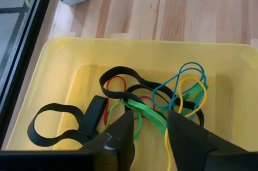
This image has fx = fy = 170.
Q: How far away along the pointing direction is the yellow bin at pixel x=239, y=94 from the gripper fingertips?
A: 9.5 centimetres in the pointing direction.
Q: Relative to the hand, does the yellow bin at pixel x=239, y=94 fall on the left or right?
A: Looks like right.
